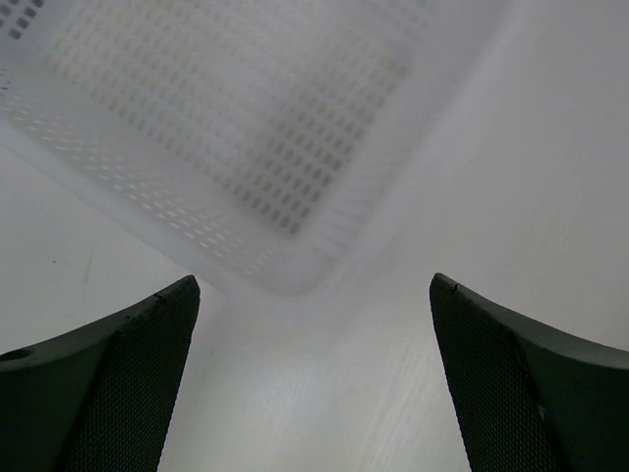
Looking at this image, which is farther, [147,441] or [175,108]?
[175,108]

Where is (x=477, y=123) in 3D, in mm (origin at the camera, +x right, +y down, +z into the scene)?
(136, -98, 325)

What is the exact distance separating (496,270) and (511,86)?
0.521 ft

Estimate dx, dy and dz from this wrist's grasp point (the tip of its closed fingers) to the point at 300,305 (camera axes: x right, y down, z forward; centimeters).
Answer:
(-1.3, 3.7, 16.7)

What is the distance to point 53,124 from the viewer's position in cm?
31.5

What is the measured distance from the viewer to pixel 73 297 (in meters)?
0.311

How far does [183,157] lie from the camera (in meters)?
0.316

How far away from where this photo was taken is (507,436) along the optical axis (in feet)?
0.296

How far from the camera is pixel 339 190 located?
1.047 ft

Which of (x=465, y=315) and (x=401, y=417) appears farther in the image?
(x=401, y=417)

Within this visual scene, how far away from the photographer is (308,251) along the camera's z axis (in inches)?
12.53

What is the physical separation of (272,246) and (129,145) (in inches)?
5.73

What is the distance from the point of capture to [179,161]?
0.316m

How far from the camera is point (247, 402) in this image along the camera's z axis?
1.030 ft

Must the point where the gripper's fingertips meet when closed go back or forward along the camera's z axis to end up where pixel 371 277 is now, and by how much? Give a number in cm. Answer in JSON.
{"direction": "forward", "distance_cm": 17.0}

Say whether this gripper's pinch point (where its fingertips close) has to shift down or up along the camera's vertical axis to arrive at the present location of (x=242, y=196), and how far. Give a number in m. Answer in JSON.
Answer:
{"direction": "up", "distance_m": 0.053}

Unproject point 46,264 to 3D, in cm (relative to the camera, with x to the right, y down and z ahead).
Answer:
(-22.2, 2.0, 31.1)

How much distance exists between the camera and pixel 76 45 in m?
0.318

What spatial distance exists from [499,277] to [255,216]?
0.694 feet

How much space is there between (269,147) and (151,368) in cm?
23.9

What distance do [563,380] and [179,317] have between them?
0.110 metres

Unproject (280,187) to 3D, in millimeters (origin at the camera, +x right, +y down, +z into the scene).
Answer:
(-31, -43, 318)

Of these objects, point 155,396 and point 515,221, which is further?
point 515,221

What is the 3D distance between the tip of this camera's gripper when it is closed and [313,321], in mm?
174
